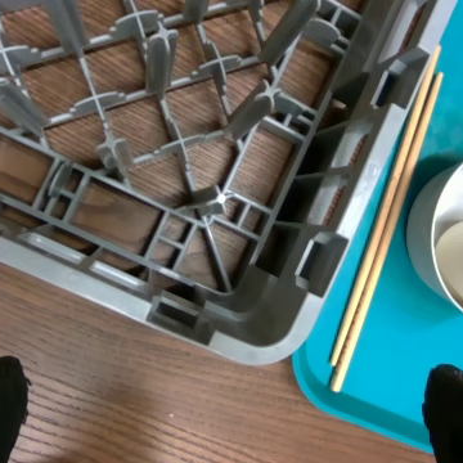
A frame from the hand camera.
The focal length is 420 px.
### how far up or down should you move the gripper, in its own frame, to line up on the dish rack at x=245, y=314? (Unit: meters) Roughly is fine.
0.07 m down

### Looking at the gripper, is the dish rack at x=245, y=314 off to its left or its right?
right

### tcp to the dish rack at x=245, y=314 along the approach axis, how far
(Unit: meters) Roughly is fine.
roughly 0.11 m

